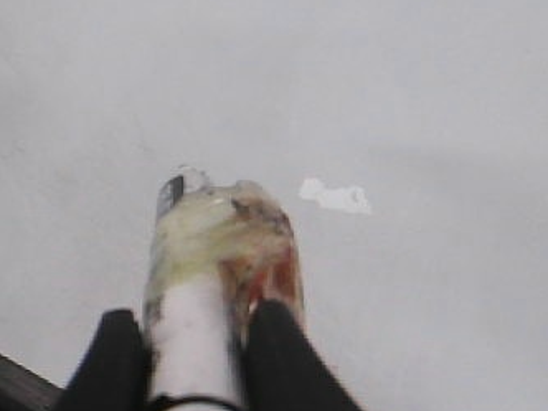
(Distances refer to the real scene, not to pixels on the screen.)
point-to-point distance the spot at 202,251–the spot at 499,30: 8.3 inches
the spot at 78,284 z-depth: 16.9 inches
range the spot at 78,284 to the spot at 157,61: 5.0 inches
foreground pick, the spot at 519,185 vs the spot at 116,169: the spot at 519,185
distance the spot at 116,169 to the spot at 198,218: 11.3 inches
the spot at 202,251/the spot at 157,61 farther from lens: the spot at 157,61
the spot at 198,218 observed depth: 5.3 inches
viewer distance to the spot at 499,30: 11.8 inches
